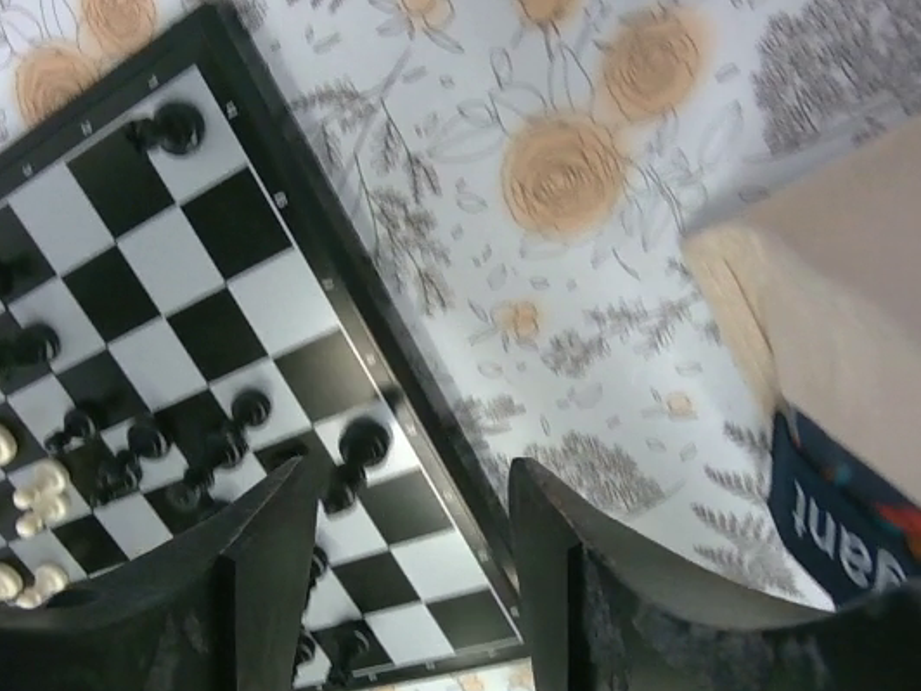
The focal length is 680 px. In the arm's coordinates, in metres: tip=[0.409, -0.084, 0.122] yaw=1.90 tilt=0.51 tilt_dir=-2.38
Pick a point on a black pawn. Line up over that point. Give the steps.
Black pawn: at (175, 130)
Going straight down, the gripper lands at: (480, 320)
Error right in the picture ≈ -0.097 m
Error up in the picture ≈ 0.067 m
Picture right, in the arm's axes = (cos(yaw), sin(yaw)) = (cos(1.90), sin(1.90)) = (-0.323, 0.946)
Picture up, in the arm's axes = (-sin(yaw), cos(yaw)) = (-0.946, -0.323)
Move = error right · picture right + error up · picture up = -0.097 · (-0.323, 0.946) + 0.067 · (-0.946, -0.323) = (-0.032, -0.113) m
New position = tip + move = (0.409, -0.084) + (-0.032, -0.113) = (0.377, -0.197) m
Length of the move = √((-0.032)² + (-0.113)²) = 0.117 m
Already lined up (within 0.02 m)? 0.117 ≥ 0.02, so no
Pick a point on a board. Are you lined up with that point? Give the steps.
Board: at (198, 277)
Going straight down, the gripper lands at: (480, 320)
Error right in the picture ≈ -0.101 m
Error up in the picture ≈ 0.016 m
Picture right, in the arm's axes = (cos(yaw), sin(yaw)) = (cos(1.90), sin(1.90)) = (-0.323, 0.946)
Picture up, in the arm's axes = (-sin(yaw), cos(yaw)) = (-0.946, -0.323)
Move = error right · picture right + error up · picture up = -0.101 · (-0.323, 0.946) + 0.016 · (-0.946, -0.323) = (0.017, -0.101) m
New position = tip + move = (0.409, -0.084) + (0.017, -0.101) = (0.426, -0.185) m
Length of the move = √(0.017² + (-0.101)²) = 0.102 m
Lined up (within 0.02 m)? 0.102 ≥ 0.02, so no
